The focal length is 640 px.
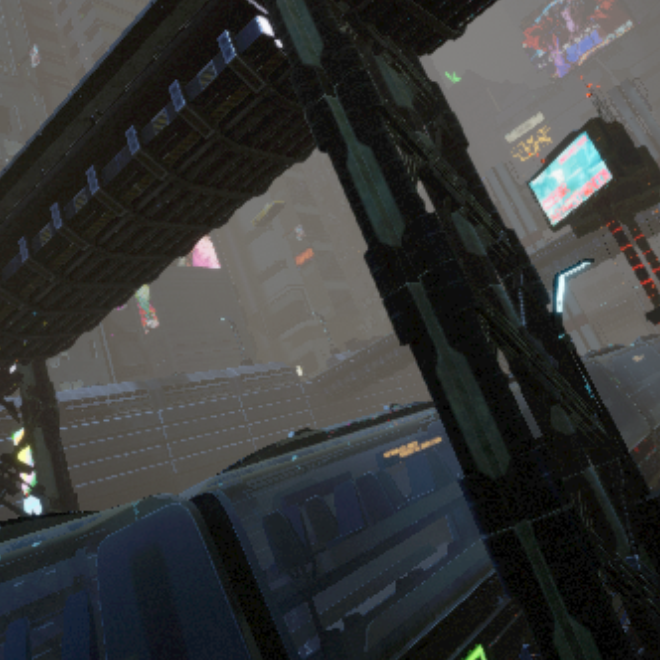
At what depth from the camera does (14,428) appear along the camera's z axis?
32.2 metres

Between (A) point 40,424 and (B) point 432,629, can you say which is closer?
(B) point 432,629

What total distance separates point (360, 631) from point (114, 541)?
4.40 m

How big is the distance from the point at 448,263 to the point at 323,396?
40722 mm

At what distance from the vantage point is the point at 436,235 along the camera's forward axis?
771 cm

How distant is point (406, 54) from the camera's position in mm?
10718

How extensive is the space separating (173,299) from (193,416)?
20.2 m

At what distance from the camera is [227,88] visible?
1024cm

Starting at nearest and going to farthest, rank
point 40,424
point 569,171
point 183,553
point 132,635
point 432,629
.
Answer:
point 183,553 → point 132,635 → point 432,629 → point 569,171 → point 40,424

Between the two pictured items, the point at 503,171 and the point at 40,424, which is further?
the point at 503,171

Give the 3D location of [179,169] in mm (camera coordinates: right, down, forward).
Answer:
(-2720, -2976, 11530)

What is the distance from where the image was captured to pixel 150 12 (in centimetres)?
1002

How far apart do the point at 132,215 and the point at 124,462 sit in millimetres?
24916

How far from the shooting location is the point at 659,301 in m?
14.2

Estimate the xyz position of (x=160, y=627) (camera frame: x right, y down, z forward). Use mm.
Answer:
(-1878, 3260, 8047)

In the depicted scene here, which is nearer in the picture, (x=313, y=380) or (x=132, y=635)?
(x=132, y=635)

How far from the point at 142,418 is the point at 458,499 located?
90.2ft

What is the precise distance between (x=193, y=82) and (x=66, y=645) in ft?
26.1

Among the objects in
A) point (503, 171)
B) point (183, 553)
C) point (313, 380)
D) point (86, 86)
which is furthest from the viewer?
point (503, 171)

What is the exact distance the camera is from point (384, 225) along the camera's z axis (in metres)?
8.15

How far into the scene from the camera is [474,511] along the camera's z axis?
7.60 m

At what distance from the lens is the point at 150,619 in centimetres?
816

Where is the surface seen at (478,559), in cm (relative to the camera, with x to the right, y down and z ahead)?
(245, 362, 1093)
